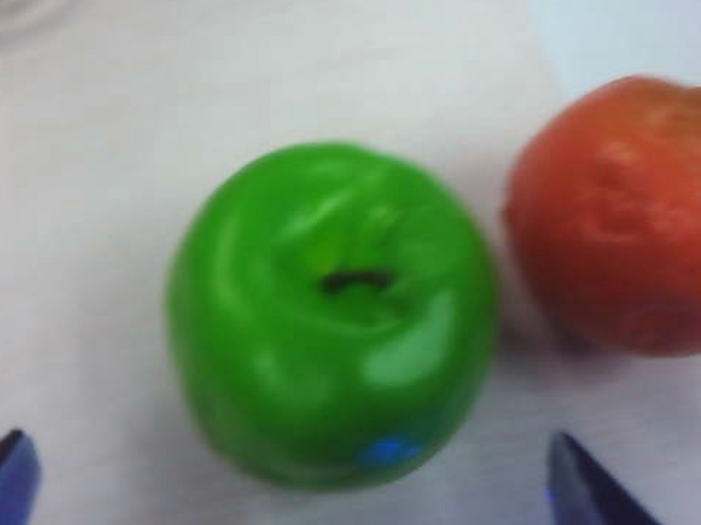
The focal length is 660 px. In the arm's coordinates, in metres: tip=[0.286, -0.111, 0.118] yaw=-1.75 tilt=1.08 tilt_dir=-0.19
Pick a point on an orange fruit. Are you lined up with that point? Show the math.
Orange fruit: pixel (655, 211)
Going straight down, the gripper lands at: (296, 487)
Error right in the picture ≈ 0.080 m
Error up in the picture ≈ 0.059 m
Picture right, in the arm's axes = (cos(yaw), sin(yaw)) = (cos(-1.75), sin(-1.75)) = (-0.178, -0.984)
Picture up, in the arm's axes = (-sin(yaw), cos(yaw)) = (0.984, -0.178)
Move = error right * picture right + error up * picture up = 0.080 * (-0.178, -0.984) + 0.059 * (0.984, -0.178) = (0.044, -0.089) m
Goal = tip + move = (0.286, -0.111) + (0.044, -0.089) = (0.330, -0.200) m
Distance to move = sqrt(0.044^2 + (-0.089)^2) = 0.099 m
Lined up (within 0.02 m)? 0.099 >= 0.02, so no
